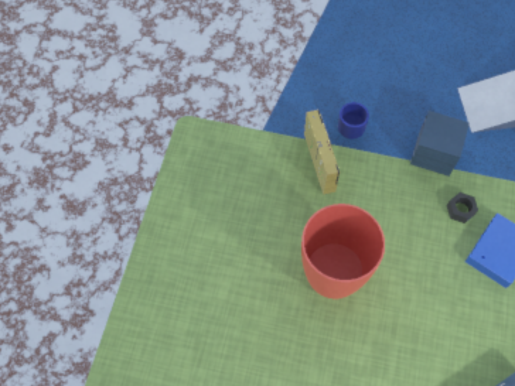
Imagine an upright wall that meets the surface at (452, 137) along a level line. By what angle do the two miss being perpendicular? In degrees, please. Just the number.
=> 0
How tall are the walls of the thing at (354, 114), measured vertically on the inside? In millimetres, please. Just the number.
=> 25
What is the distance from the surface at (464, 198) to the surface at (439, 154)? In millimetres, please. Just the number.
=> 65
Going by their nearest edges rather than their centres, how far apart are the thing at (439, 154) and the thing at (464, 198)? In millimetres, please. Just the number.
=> 31
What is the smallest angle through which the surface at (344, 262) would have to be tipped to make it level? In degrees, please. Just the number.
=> 0
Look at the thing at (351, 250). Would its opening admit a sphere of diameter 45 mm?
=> yes
